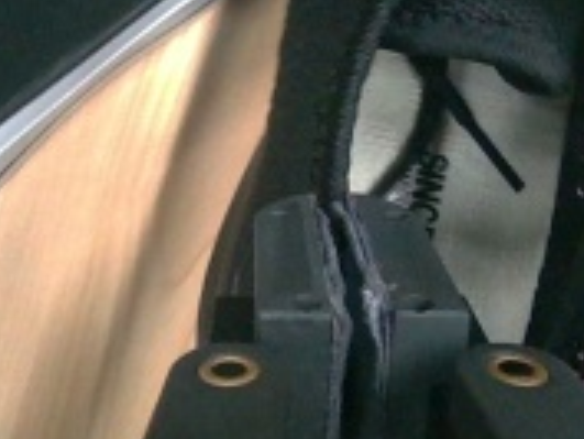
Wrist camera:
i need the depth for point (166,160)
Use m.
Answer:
It's 0.202 m away.
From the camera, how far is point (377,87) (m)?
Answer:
Its depth is about 0.215 m.
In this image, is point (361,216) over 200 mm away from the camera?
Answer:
No.
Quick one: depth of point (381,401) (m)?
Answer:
Estimated at 0.083 m.
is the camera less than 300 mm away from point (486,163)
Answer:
Yes.
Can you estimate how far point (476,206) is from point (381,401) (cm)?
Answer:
Roughly 13.8 cm.
